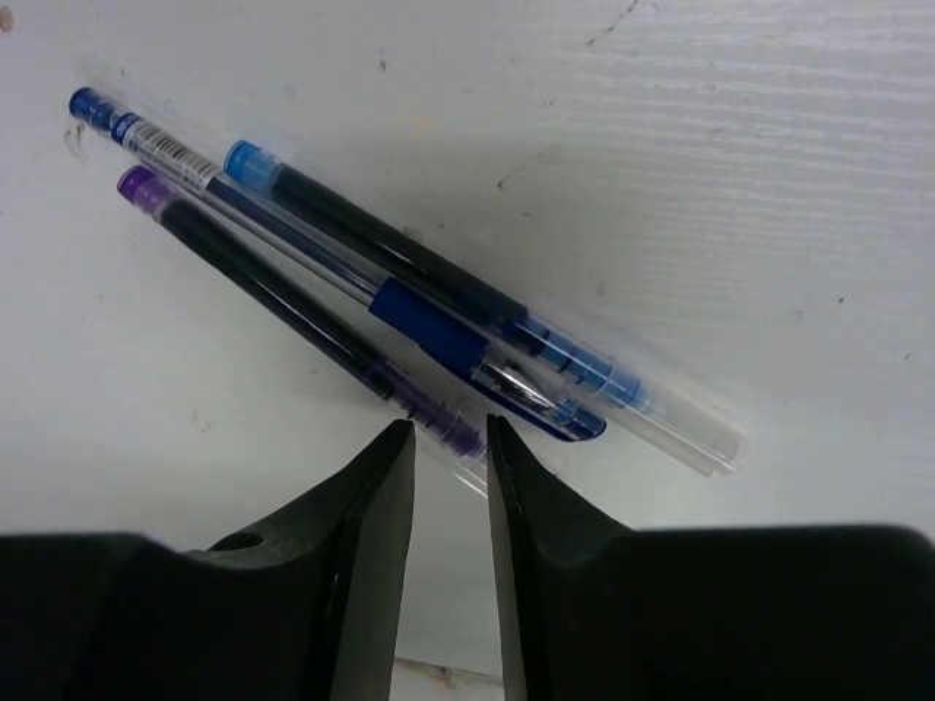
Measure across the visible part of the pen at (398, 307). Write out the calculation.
Actual size ≈ 15.3 cm
Edge pixels: (77, 92), (591, 437)
Size in pixels = √((591 − 77)² + (437 − 92)²) = 619 px
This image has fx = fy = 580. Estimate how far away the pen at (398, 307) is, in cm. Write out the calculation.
Distance = focal length × actual size / size in pixels = 580 × 15.3 / 619 = 14.3 cm
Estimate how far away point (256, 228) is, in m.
0.145
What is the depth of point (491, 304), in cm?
13.8
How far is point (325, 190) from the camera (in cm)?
13.7
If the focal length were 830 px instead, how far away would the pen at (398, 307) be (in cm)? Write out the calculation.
Distance = focal length × actual size / size in pixels = 830 × 15.3 / 619 = 20.5 cm
